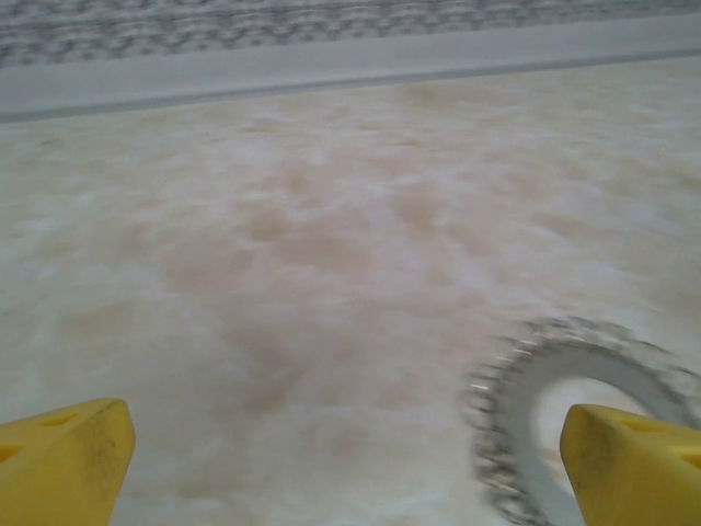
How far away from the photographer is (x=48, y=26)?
0.431m

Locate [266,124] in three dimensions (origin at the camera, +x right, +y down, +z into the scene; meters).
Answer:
(-0.082, -0.152, 0.460)

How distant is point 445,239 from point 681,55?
51.8 centimetres

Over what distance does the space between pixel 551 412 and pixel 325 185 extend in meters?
0.261

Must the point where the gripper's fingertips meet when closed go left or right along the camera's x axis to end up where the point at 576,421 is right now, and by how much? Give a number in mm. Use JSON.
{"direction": "right", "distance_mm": 48}

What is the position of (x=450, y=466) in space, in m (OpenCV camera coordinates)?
(0.065, 0.120, 0.258)

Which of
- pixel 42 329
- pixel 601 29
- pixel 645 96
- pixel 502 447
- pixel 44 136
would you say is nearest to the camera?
pixel 502 447

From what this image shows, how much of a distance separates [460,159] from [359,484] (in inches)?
12.48

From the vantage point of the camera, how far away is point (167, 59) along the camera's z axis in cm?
47.4

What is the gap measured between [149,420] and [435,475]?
0.590 feet

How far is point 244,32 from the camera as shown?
1.550 ft

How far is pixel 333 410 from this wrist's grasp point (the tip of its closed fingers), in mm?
192

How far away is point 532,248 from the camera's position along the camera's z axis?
0.365m

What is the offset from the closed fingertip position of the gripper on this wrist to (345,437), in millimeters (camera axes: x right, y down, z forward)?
(1, 72, 173)

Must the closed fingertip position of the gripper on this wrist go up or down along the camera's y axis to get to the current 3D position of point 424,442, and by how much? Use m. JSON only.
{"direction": "down", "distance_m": 0.075}

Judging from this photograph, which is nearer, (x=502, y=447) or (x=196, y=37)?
(x=502, y=447)

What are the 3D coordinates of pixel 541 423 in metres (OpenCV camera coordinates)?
(0.128, 0.101, 0.275)

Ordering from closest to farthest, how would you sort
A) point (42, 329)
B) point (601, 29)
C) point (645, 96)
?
point (42, 329) < point (645, 96) < point (601, 29)

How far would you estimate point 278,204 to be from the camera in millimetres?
388

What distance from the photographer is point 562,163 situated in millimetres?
434

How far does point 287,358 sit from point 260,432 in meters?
0.051

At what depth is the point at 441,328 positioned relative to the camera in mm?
316

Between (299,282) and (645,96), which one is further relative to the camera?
(645,96)

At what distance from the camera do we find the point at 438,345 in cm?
30.7

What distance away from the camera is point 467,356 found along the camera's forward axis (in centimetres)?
30.3

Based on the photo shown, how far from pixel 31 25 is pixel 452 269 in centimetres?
47.6
